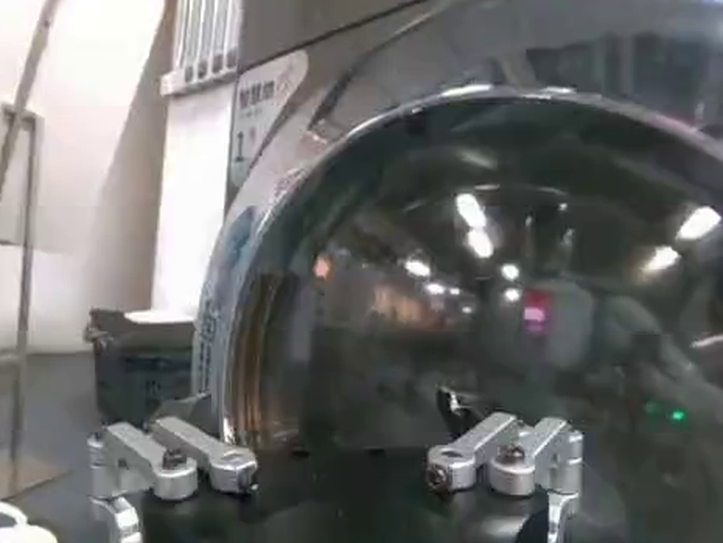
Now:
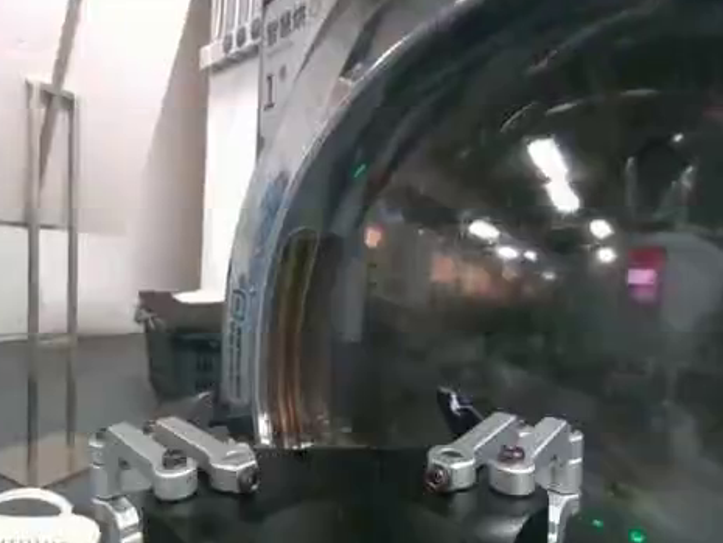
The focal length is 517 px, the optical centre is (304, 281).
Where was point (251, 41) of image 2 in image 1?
[212, 74]
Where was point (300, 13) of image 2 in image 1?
[269, 87]
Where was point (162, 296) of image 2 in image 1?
[114, 315]
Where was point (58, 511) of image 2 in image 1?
[13, 522]
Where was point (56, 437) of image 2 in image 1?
[0, 454]
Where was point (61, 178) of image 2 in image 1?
[19, 195]
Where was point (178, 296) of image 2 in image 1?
[129, 315]
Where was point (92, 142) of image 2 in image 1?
[52, 162]
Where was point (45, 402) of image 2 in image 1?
out of view
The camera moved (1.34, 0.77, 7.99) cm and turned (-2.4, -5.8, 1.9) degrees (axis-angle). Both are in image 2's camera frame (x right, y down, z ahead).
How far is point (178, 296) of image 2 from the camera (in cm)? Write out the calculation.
Same point in image 1: (129, 315)
Lens distortion: small
Without the rotation = (129, 315) rotated by (2.4, 5.8, -1.9) degrees = (187, 297)
Disparity in x = 187 − 178 = 9 px, too small to triangulate
Depth by eye ≈ 185.9 cm
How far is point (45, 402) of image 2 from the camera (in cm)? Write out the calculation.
Same point in image 1: out of view, so can't triangulate
Depth by eye ≈ 180.1 cm
